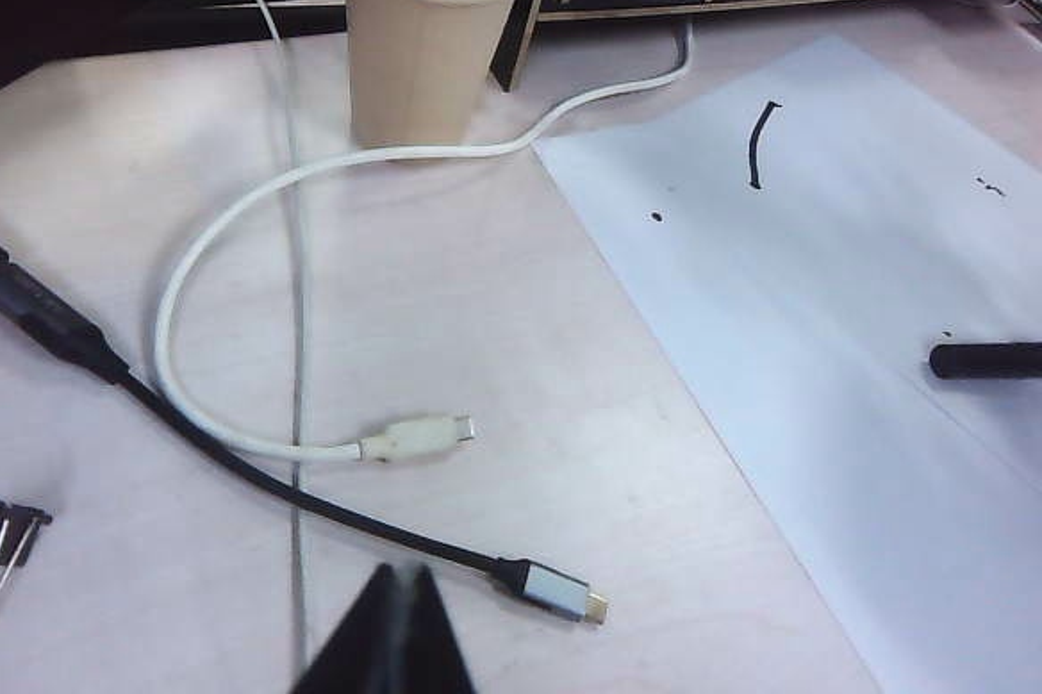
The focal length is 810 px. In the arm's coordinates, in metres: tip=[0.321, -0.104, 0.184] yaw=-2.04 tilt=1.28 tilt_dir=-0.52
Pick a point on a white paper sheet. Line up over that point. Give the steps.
White paper sheet: pixel (798, 297)
Where the gripper would land: below the image
Gap right in the image ≈ 0.174 m
Gap up in the image ≈ 0.207 m
Image right, in the arm's axes = (cos(yaw), sin(yaw)) = (cos(-2.04), sin(-2.04)) = (-0.452, -0.892)
Image up, in the arm's axes = (-sin(yaw), cos(yaw)) = (0.892, -0.452)
Move = gap right × image right + gap up × image up = 0.174 × (-0.452, -0.892) + 0.207 × (0.892, -0.452) = (0.106, -0.249) m
Goal = tip + move = (0.321, -0.104) + (0.106, -0.249) = (0.427, -0.353) m
Length of the move = √(0.106² + (-0.249)²) = 0.271 m
Lined up to begin with (within 0.02 m)? 0.271 ≥ 0.02, so no
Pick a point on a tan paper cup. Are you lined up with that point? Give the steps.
Tan paper cup: pixel (421, 47)
Where the gripper would land: below the image
Gap right in the image ≈ -0.006 m
Gap up in the image ≈ 0.239 m
Image right, in the arm's axes = (cos(yaw), sin(yaw)) = (cos(-2.04), sin(-2.04)) = (-0.452, -0.892)
Image up, in the arm's axes = (-sin(yaw), cos(yaw)) = (0.892, -0.452)
Move = gap right × image right + gap up × image up = -0.006 × (-0.452, -0.892) + 0.239 × (0.892, -0.452) = (0.216, -0.103) m
Goal = tip + move = (0.321, -0.104) + (0.216, -0.103) = (0.537, -0.207) m
Length of the move = √(0.216² + (-0.103)²) = 0.239 m
Lined up (within 0.02 m)? 0.239 ≥ 0.02, so no
